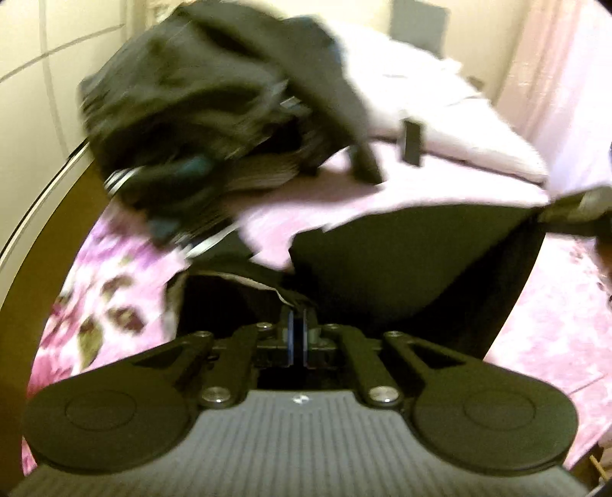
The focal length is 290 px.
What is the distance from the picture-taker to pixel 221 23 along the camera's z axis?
311 mm

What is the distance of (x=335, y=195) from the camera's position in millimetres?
574

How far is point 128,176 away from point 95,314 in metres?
0.213

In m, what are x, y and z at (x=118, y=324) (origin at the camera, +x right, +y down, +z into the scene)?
(-0.239, 0.094, 0.307)

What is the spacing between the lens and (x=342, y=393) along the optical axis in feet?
0.211

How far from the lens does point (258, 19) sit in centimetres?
33.7

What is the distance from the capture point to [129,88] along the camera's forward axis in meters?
0.316

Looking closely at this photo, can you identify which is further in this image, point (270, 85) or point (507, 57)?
point (507, 57)

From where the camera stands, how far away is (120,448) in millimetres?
38

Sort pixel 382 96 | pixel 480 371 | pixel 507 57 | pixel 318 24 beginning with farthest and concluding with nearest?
pixel 507 57, pixel 382 96, pixel 318 24, pixel 480 371

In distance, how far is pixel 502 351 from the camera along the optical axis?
36.6 centimetres

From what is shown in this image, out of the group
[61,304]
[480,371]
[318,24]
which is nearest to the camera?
[480,371]

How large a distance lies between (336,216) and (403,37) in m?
1.725

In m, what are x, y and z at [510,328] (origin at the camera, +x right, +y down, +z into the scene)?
(0.369, 0.137, 0.400)

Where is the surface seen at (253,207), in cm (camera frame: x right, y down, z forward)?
(-8.9, -8.0, 50.7)

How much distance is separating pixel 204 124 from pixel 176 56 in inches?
4.76

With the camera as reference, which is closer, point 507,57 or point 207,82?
point 207,82

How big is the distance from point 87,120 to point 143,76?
0.153 meters

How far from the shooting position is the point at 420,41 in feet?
4.641

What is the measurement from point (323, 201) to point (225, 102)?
27.7 cm

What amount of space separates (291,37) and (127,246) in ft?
1.381

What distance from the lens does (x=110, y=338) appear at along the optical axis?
292 millimetres
